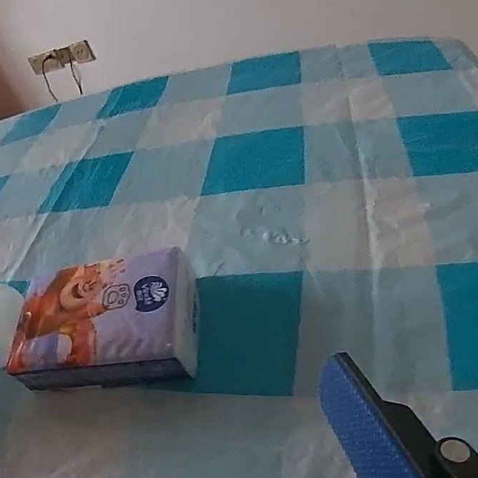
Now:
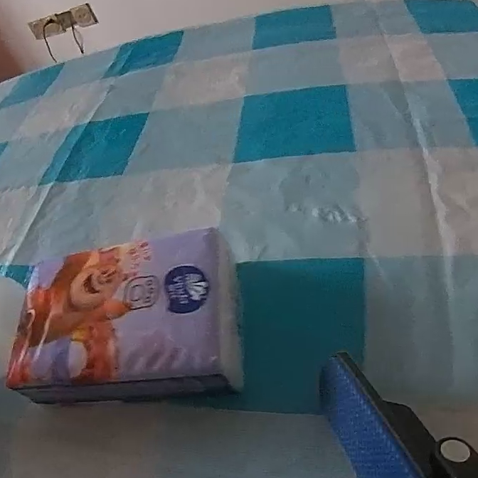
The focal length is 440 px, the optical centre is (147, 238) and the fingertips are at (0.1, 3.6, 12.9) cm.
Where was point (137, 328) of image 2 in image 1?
[111, 323]
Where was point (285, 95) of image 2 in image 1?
[250, 136]
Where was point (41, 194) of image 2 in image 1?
[39, 222]
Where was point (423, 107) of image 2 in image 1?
[369, 143]
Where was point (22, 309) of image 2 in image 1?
[21, 311]
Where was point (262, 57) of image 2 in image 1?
[235, 101]
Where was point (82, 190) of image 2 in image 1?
[74, 219]
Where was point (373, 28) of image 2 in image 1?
[336, 73]
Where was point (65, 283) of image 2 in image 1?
[56, 291]
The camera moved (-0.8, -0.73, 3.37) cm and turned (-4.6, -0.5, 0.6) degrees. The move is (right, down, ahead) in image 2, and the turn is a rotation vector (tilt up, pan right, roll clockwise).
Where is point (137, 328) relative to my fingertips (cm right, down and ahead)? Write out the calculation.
Same point in image 1: (111, 323)
Lens distortion: small
Corrected for the turn = (111, 323) rotated by (4.6, 0.5, -0.6) degrees = (116, 287)
Parallax in y = 287 - 328 = -41 px
Pixels from centre = 287 - 238 = 49 px
Depth = (focal length * move down - pixels from centre * move ahead) / parallax = (440 * (-0.73) - 49 * 3.37) / (-41) = (-321.2 - 165.13) / (-41) = -486.33 / (-41) = 11.9 cm
Right of the camera = (x - centre x) * depth / focal length = (137 - 147) * 11.9 / 440 = -0.3 cm
Down from the camera = (y - centre y) * depth / focal length = (328 - 238) * 11.9 / 440 = 2.4 cm
Offset = (right, down, depth) - fingertips = (-0.3, 2.4, 11.9) - (0.1, 3.6, 12.9) = (-0.4, -1.2, -1.0) cm
Would the fingertips close on that exact spot? maybe
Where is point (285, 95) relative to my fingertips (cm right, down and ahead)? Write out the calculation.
Same point in image 1: (250, 136)
Lens distortion: too large to triangulate
Estimated depth ≈ 20.1 cm
Right of the camera ≈ 6.8 cm
Down from the camera ≈ -7.0 cm
Offset = (right, down, depth) - fingertips = (6.8, -7.0, 20.1) - (0.1, 3.6, 12.9) = (6.7, -10.6, 7.2) cm
Would the fingertips close on that exact spot? no
